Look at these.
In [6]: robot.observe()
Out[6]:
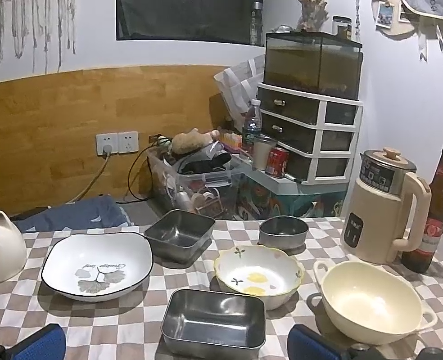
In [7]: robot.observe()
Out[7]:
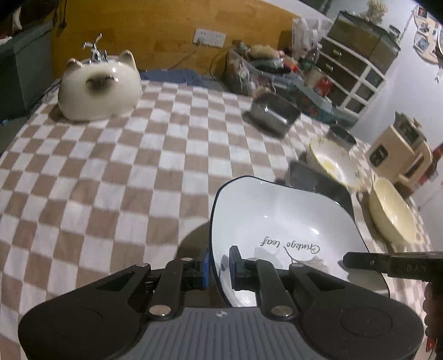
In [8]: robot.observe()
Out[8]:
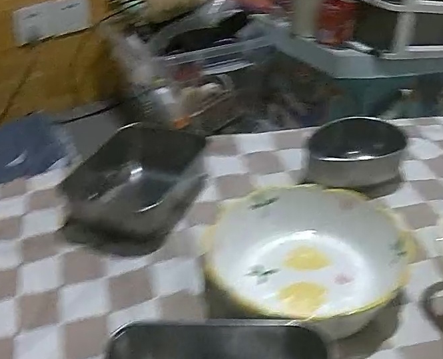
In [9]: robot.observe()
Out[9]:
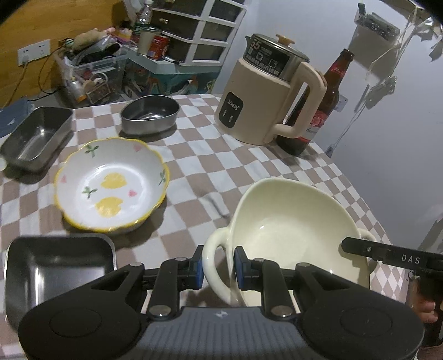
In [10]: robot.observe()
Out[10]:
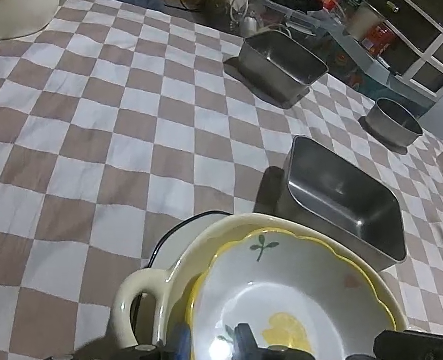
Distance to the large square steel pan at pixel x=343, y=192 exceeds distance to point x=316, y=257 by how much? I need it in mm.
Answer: about 142 mm
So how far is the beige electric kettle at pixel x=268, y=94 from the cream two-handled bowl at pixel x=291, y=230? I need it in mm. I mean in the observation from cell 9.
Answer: about 246 mm
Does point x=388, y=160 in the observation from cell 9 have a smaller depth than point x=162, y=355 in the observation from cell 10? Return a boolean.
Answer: false
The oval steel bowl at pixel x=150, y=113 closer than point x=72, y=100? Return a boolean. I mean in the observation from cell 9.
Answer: true
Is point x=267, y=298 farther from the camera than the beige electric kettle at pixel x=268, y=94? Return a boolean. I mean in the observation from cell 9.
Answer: false
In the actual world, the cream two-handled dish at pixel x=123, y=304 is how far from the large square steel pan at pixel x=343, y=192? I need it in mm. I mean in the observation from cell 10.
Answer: about 291 mm
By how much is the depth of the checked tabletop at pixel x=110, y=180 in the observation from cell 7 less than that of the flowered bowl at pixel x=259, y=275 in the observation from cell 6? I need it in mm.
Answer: 311 mm
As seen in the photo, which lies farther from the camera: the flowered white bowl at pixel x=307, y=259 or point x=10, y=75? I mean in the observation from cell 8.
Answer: point x=10, y=75
